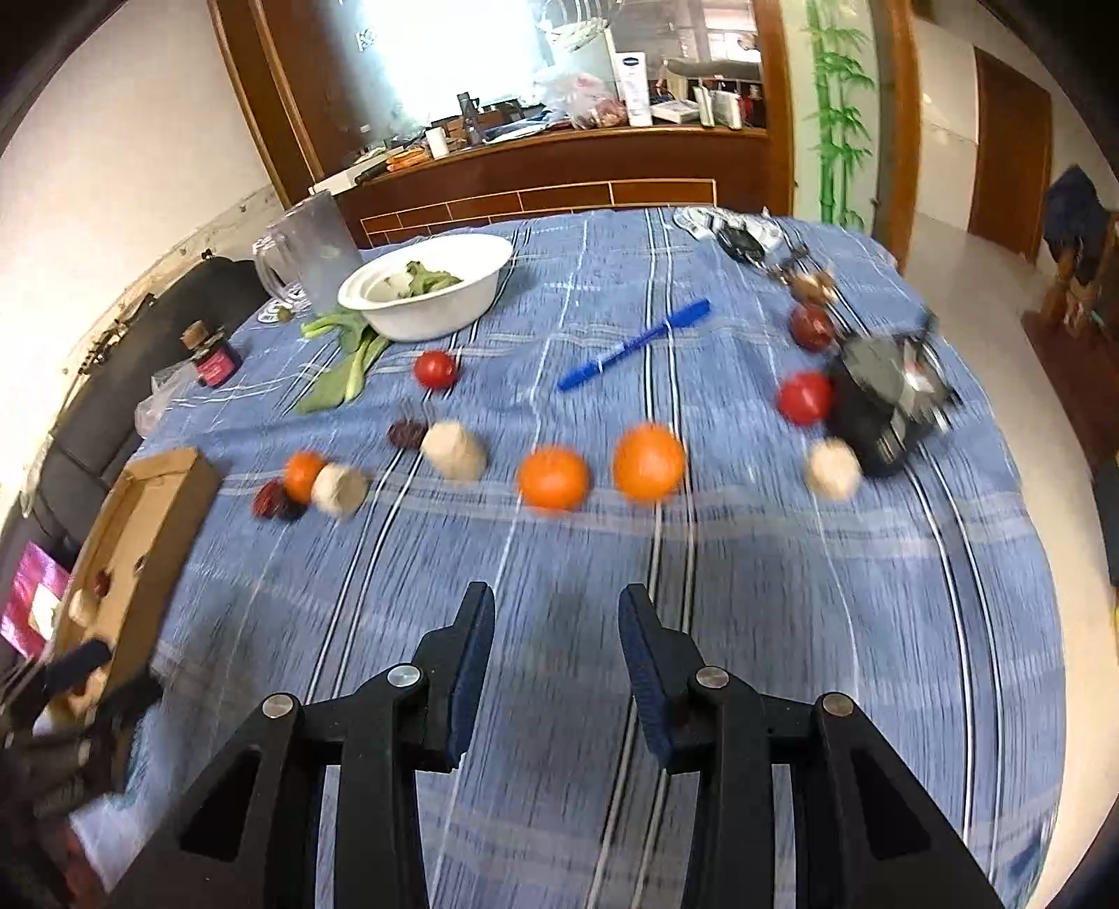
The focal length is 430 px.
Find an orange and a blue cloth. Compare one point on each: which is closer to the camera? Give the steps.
Orange: at (650, 462), depth ≈ 18.2 cm
Blue cloth: at (910, 598), depth ≈ 13.8 cm
Comparison: 13.8 < 18.2
Closer to the camera: blue cloth
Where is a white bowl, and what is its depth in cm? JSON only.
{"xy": [472, 256], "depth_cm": 35.2}
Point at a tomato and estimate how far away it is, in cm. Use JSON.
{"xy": [437, 370], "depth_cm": 27.9}
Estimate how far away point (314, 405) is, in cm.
31.8
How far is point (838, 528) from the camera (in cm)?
16.8
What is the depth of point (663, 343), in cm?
27.3
